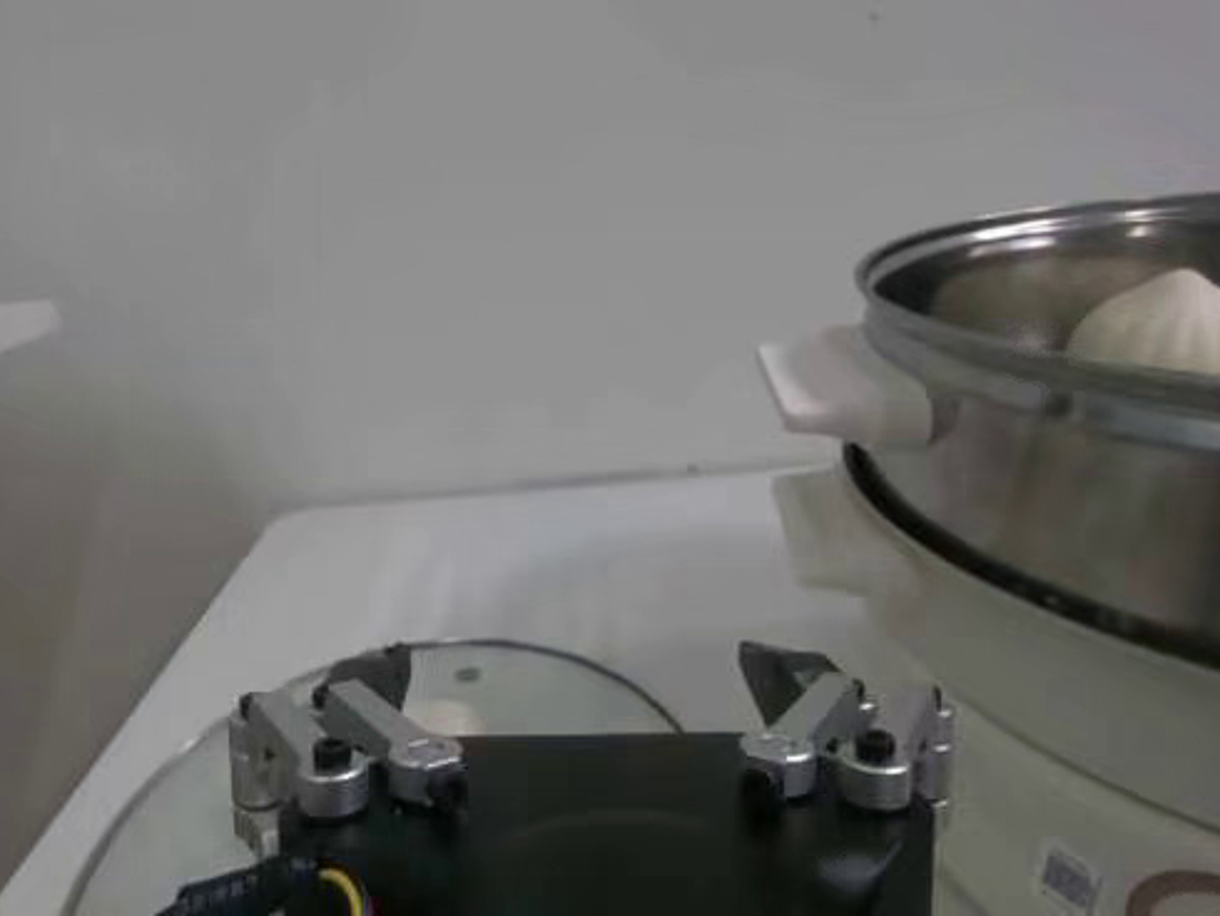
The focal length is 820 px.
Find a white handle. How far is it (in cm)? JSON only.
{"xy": [845, 397], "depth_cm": 26.8}
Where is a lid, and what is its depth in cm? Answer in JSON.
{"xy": [514, 688], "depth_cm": 44.7}
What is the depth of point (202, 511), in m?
0.718
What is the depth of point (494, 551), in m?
0.602
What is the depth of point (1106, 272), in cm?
38.7
